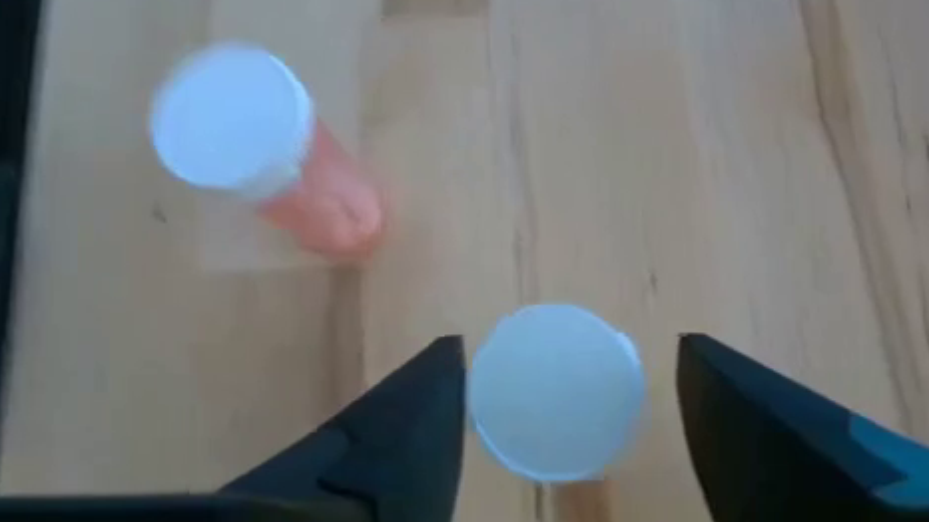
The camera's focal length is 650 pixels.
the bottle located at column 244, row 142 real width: 2.1 cm
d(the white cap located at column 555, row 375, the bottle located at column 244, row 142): 6.5 cm
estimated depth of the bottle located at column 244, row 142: 10.8 cm
